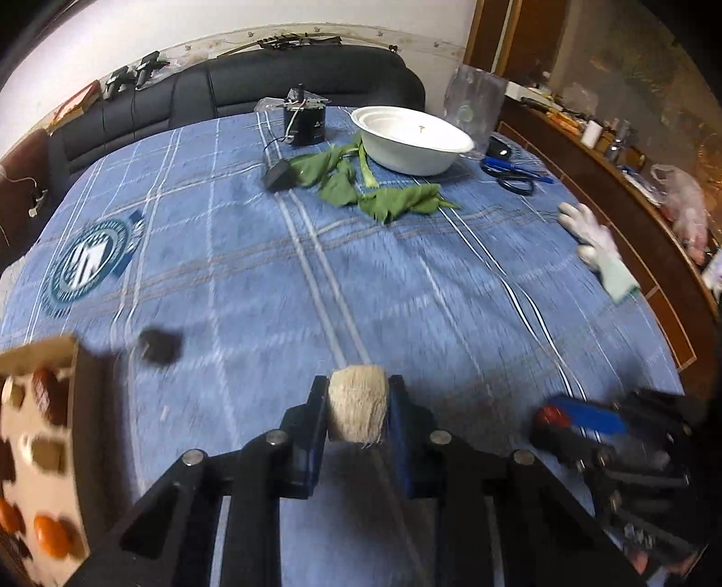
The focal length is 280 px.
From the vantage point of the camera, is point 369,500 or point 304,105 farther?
point 304,105

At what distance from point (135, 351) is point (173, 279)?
0.063 m

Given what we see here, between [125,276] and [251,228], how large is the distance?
0.122 meters

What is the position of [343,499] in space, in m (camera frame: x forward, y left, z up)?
(0.112, 0.008, -0.103)

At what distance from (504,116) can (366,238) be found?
0.948m

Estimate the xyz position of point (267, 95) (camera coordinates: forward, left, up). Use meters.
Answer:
(0.837, 0.352, 0.770)

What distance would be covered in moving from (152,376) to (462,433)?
0.191 metres

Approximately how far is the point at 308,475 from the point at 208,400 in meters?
0.100

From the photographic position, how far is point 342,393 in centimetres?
9.8

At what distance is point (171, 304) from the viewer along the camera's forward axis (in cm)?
16.5

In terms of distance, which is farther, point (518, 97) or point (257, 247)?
point (518, 97)

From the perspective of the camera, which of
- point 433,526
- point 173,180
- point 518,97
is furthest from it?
point 518,97

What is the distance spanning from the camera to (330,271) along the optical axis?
198 mm

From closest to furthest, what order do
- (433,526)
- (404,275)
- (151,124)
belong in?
(433,526) < (404,275) < (151,124)

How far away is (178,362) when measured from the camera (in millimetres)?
142

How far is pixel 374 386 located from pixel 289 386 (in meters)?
0.067

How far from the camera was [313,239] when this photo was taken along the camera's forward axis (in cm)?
21.5

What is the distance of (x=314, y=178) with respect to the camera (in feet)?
0.862

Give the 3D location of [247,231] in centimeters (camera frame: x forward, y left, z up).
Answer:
(21.5, 9.4, 5.3)

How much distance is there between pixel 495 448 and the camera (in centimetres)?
13.3

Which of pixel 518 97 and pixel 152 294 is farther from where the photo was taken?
pixel 518 97

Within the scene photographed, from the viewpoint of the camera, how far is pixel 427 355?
16.7 centimetres

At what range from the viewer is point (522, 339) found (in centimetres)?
18.1
